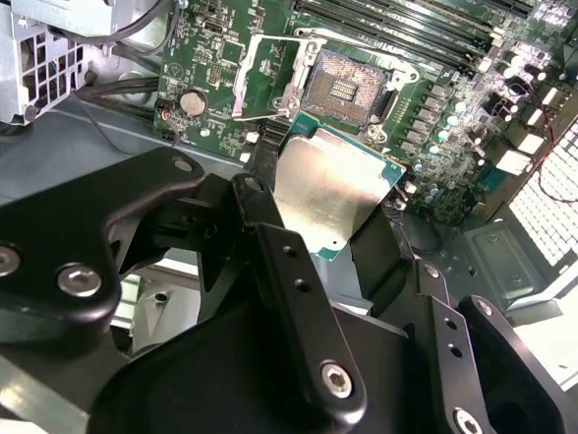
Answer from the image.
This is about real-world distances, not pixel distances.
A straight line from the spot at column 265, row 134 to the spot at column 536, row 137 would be 22 cm long.
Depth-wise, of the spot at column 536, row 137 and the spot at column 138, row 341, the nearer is the spot at column 536, row 137.
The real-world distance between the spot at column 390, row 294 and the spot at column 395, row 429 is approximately 6 cm.
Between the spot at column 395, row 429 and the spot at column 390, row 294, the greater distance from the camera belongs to the spot at column 390, row 294.
